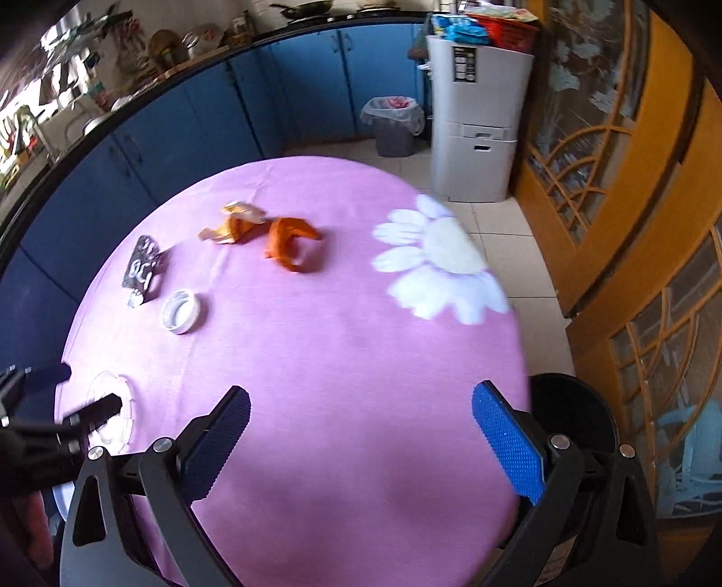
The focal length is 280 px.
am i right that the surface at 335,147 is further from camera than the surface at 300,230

Yes

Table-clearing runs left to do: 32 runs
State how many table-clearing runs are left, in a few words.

32 runs

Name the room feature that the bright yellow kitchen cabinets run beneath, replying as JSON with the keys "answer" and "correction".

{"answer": "a dark countertop", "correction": "the cabinets are blue, not yellow"}

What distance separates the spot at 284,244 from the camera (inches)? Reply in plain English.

The spot at 284,244 is at a depth of 7.7 in.

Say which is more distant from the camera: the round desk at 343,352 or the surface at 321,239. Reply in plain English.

For the round desk at 343,352 versus the surface at 321,239, the deeper object is the surface at 321,239.

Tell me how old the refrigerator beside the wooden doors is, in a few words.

Can't tell from the photo.

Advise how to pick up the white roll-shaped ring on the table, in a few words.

Grip gently across its outer sides.

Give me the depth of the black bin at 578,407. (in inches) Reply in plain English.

From the lens, the black bin at 578,407 is about 10.2 in away.

